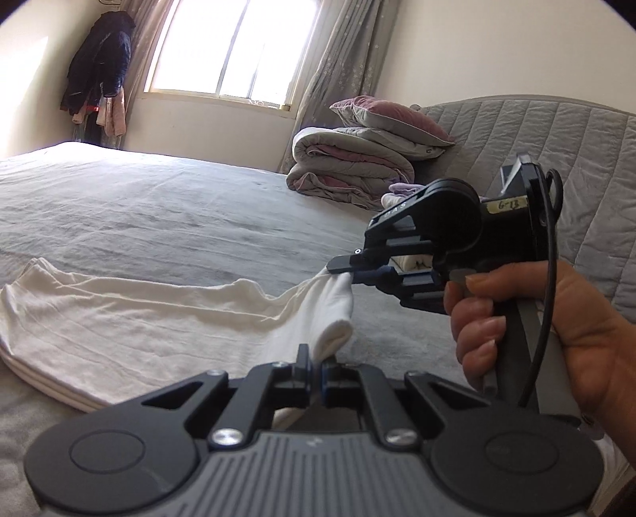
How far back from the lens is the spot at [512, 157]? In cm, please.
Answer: 77.4 cm
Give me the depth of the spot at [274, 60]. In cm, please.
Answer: 223.4 cm
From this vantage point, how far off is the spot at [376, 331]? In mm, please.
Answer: 333 mm
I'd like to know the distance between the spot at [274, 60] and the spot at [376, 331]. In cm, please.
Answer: 289.2 cm
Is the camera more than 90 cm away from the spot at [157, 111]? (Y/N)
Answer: Y
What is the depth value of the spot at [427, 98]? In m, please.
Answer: 1.483 m
